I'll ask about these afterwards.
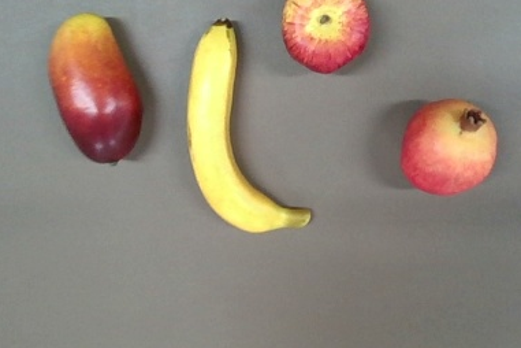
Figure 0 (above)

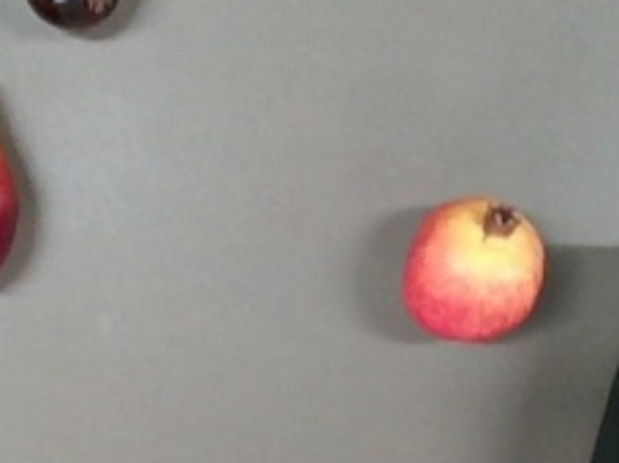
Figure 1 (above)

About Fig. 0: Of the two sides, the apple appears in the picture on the right.
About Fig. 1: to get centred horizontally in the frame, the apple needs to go left.
